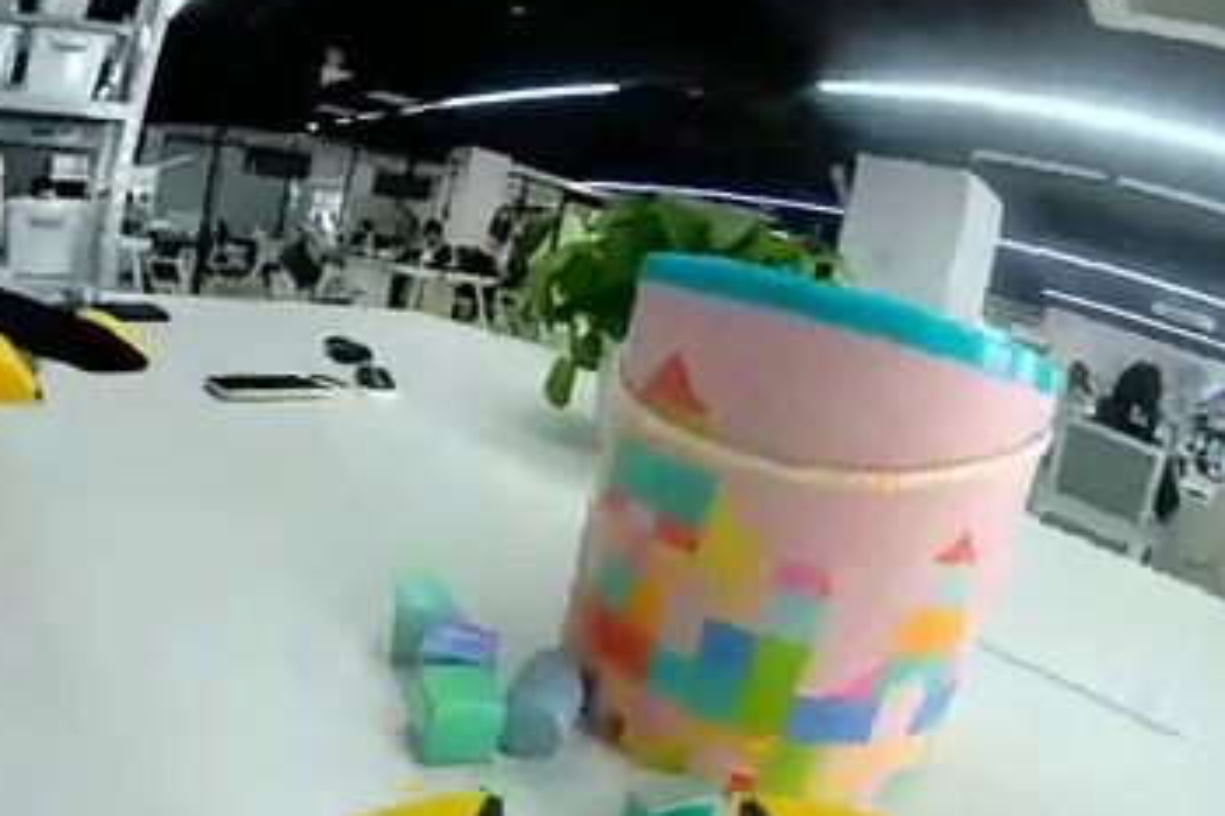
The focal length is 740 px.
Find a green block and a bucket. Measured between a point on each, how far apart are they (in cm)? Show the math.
Green block: at (453, 698), depth ≈ 25.9 cm
Bucket: at (820, 446), depth ≈ 23.8 cm
Difference in the image plane ≈ 15.7 cm
Depth difference = 25.9 − 23.8 = 2.1 cm
Total distance = √(difference in the image plane² + depth difference²) = √(15.7² + 2.1²) = 15.8 cm
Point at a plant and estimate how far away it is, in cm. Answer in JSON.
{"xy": [579, 295], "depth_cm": 72.6}
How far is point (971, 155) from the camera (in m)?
4.473
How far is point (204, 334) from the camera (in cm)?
105.3
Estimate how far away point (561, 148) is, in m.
5.585
